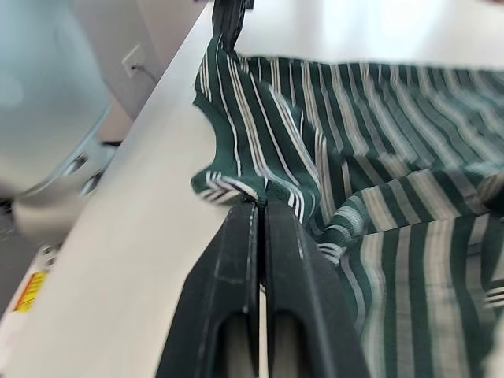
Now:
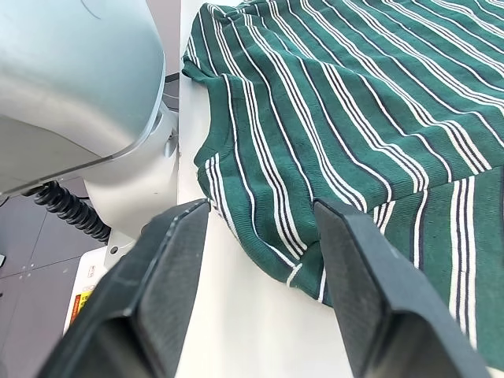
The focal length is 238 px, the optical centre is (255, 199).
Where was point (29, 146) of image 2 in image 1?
out of view
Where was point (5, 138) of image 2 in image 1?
out of view
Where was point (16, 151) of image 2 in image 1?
out of view
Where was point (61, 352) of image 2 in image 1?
on the gripper
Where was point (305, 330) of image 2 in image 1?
out of view
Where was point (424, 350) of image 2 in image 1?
on the gripper
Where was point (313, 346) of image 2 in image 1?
out of view
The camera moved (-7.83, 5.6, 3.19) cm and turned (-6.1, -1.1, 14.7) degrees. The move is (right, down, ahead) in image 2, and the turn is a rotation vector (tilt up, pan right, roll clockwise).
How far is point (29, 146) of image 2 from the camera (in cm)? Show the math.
Same point in image 1: out of view, so can't triangulate
Depth by eye ~ 11.0 cm
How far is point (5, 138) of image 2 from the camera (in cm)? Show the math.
Same point in image 1: out of view, so can't triangulate
Depth by eye ~ 10.2 cm
